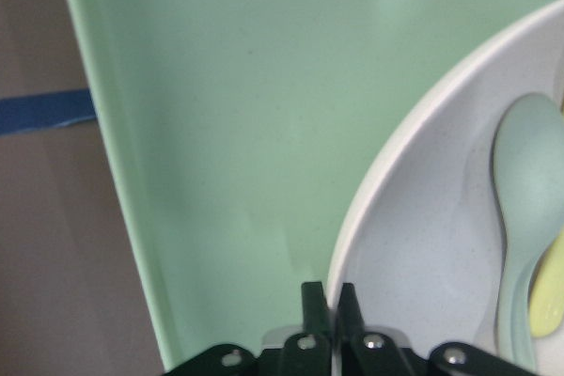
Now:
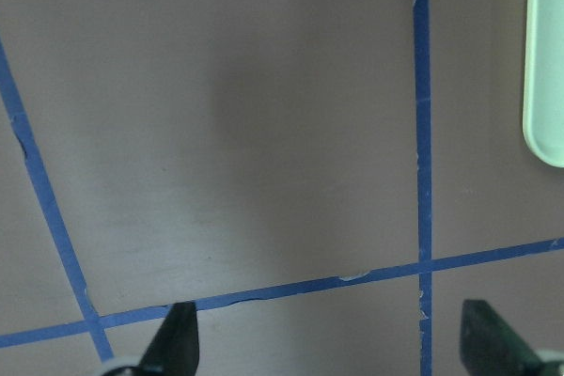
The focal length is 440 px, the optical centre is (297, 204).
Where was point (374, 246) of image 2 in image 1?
out of view
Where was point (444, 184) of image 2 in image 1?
out of view
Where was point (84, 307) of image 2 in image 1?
out of view
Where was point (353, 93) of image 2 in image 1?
out of view
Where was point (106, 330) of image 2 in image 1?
out of view
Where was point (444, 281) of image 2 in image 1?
out of view
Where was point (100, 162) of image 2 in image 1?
out of view
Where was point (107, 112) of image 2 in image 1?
out of view
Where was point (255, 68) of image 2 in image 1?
out of view
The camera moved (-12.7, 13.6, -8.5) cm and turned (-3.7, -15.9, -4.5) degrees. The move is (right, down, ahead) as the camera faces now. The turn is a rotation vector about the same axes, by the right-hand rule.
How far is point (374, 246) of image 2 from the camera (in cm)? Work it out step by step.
Same point in image 1: out of view, so can't triangulate
Estimated depth ≈ 31.1 cm
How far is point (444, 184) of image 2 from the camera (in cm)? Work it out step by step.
Same point in image 1: out of view, so can't triangulate
Estimated depth ≈ 30.0 cm
